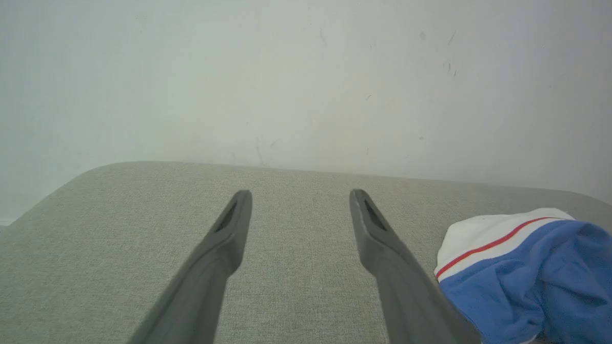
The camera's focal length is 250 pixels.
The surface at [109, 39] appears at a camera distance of 0.47 metres.
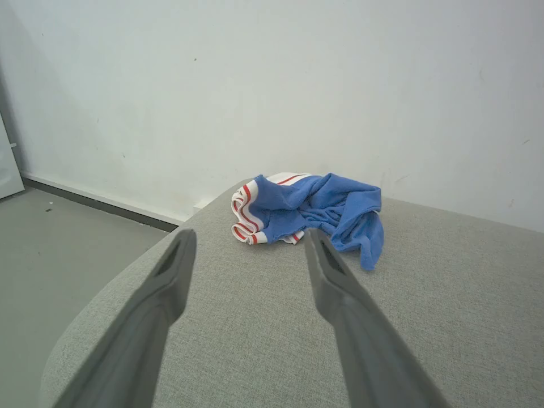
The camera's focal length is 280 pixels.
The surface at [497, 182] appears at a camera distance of 0.60 metres.
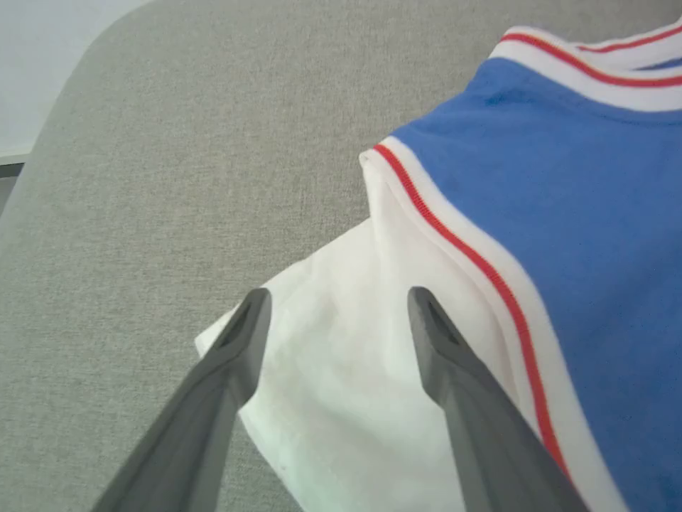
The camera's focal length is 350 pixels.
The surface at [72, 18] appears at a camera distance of 0.47 metres.
